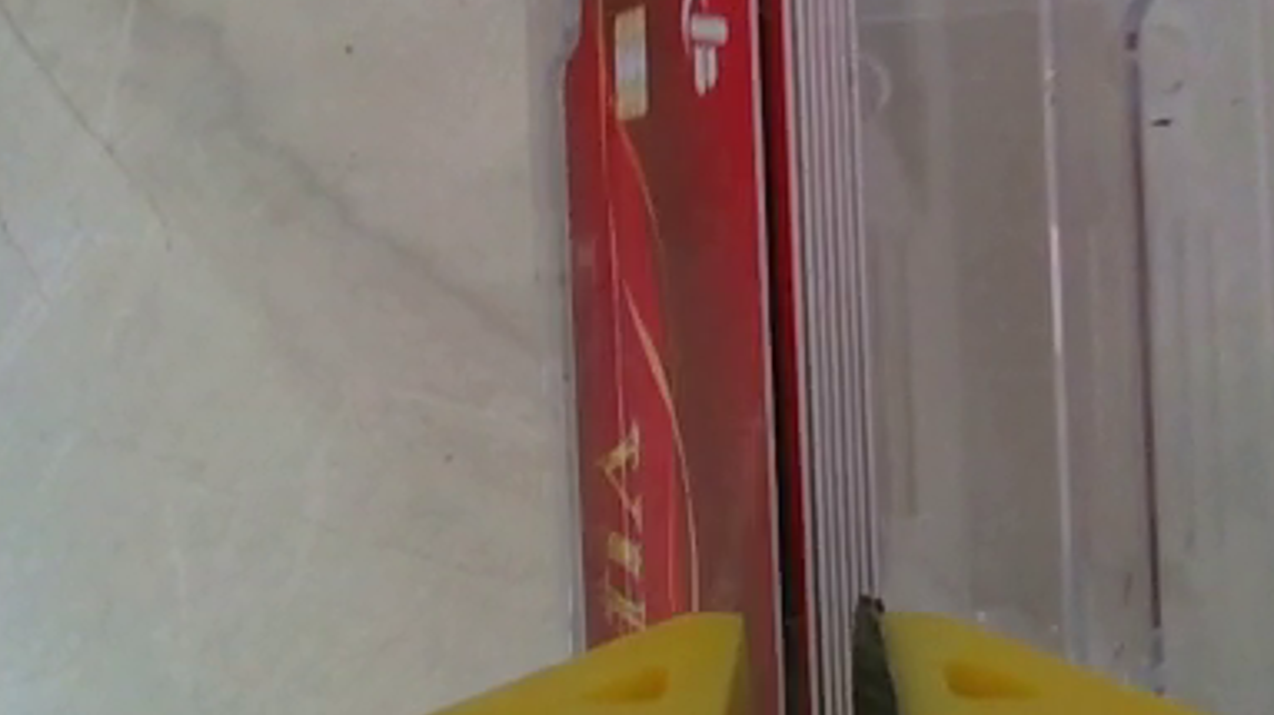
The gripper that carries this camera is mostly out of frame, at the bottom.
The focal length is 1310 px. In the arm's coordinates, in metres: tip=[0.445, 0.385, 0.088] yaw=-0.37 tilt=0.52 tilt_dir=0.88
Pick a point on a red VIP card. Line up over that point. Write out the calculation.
Red VIP card: at (656, 387)
Spot straight below the gripper: (778, 624)
Offset right in the image ~ -0.008 m
Offset up in the image ~ 0.017 m
Image right, in the arm's axes = (cos(yaw), sin(yaw)) = (cos(-0.37), sin(-0.37)) = (0.932, -0.362)
Image up, in the arm's axes = (-sin(yaw), cos(yaw)) = (0.362, 0.932)
Move = offset right * image right + offset up * image up = -0.008 * (0.932, -0.362) + 0.017 * (0.362, 0.932) = (-0.001, 0.019) m
Goal = tip + move = (0.445, 0.385) + (-0.001, 0.019) = (0.444, 0.404) m
Distance to move = sqrt((-0.001)**2 + 0.019**2) = 0.019 m
Lined up already (within 0.02 m)? 0.019 < 0.02, so yes
